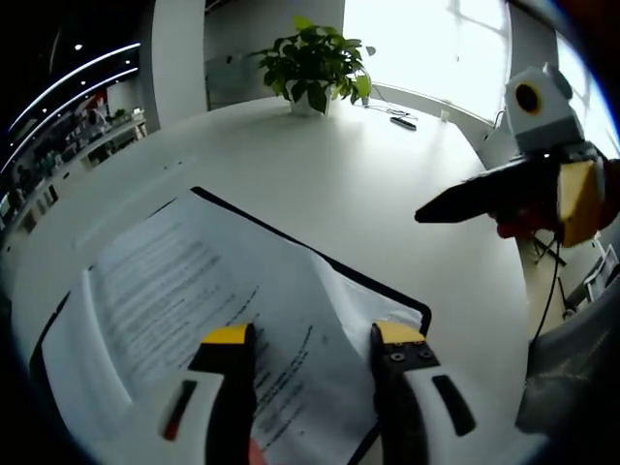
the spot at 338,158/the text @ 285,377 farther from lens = The spot at 338,158.
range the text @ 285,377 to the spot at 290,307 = 48mm.
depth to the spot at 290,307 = 131mm.
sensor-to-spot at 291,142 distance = 385mm.
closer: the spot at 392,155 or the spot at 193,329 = The spot at 193,329.
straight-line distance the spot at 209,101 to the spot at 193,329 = 3719mm.
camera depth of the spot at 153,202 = 231mm.
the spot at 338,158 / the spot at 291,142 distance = 115mm.
